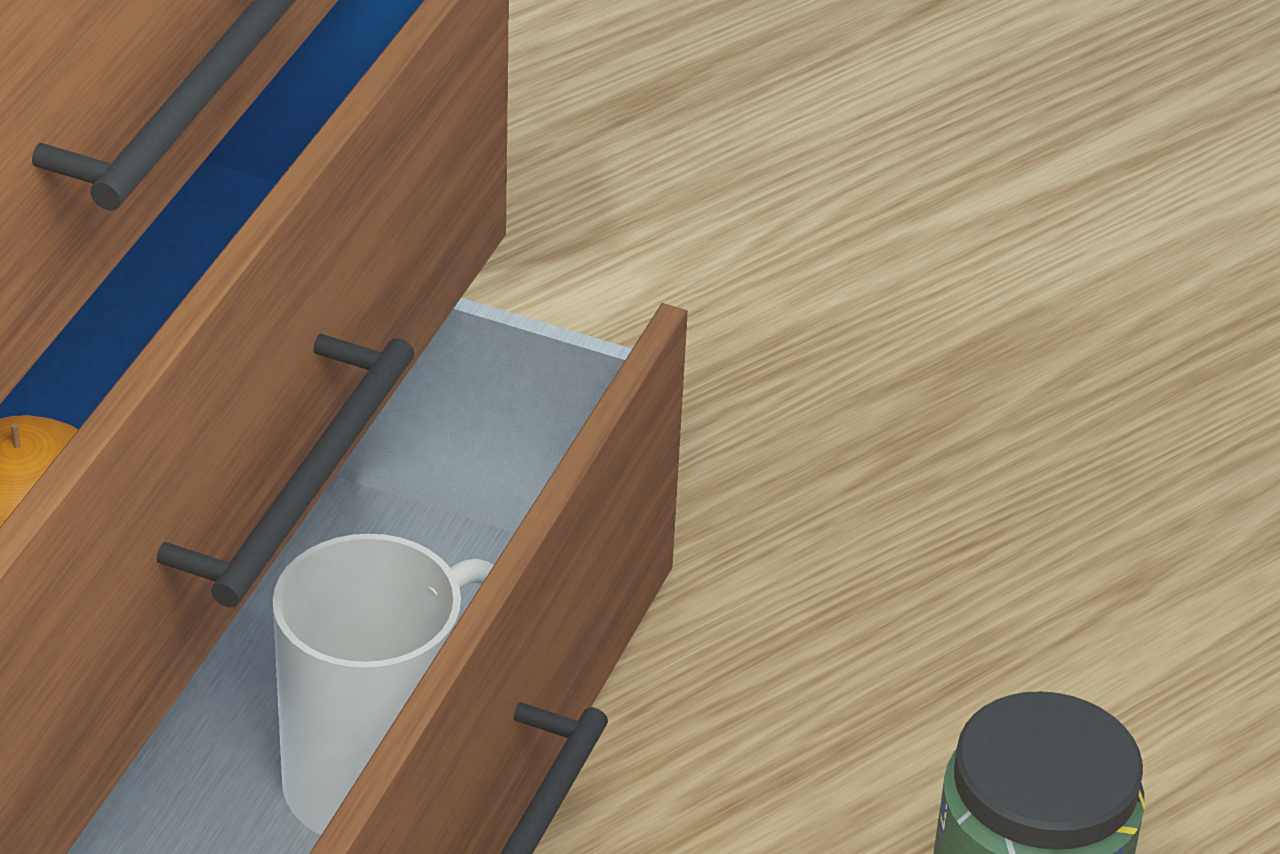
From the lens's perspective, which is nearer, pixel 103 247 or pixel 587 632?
pixel 103 247

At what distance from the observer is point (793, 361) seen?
5.507 ft

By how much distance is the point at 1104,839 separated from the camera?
4.279 feet

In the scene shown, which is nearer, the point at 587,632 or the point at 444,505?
the point at 587,632

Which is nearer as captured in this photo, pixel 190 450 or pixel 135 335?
pixel 190 450

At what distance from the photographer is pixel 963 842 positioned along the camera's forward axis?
4.314ft

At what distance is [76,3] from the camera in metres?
1.099

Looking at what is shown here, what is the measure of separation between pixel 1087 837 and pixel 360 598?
1.074 ft

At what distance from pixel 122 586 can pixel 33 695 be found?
6.1 cm

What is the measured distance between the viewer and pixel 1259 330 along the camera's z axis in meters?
1.708

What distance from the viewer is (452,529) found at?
1568 millimetres

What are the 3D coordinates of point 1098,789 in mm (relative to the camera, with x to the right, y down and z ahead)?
(174, 138, 1302)

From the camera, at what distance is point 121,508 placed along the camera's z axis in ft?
3.815

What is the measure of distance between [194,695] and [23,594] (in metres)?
0.384

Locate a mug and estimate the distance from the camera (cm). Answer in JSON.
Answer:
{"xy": [362, 623], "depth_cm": 144.1}

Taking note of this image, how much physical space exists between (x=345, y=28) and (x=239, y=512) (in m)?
0.247

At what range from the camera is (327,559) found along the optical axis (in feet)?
4.622

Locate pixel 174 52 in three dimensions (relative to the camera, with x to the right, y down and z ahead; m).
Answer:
(-0.160, -0.129, 1.180)
